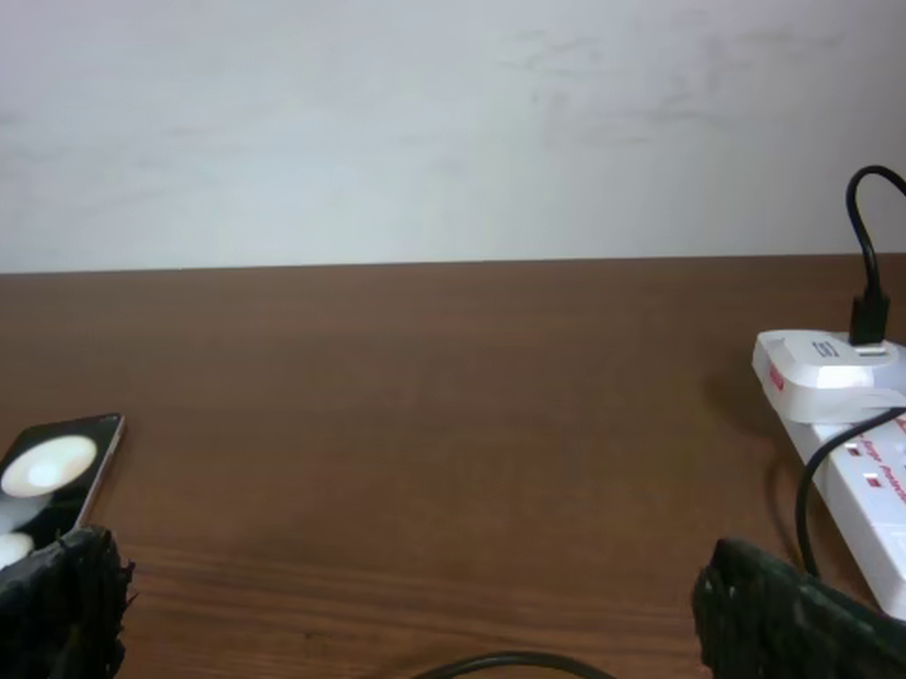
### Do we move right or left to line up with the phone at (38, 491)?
left

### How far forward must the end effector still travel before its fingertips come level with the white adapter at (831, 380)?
approximately 20.8 centimeters

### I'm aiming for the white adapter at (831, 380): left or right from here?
right

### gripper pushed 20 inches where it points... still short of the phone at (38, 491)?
no

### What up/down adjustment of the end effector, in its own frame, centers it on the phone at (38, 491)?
16.5 centimeters down

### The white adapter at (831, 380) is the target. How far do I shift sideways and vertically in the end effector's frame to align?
21.4 centimeters to the right; 8.0 centimeters down

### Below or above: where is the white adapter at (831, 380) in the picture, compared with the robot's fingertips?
above

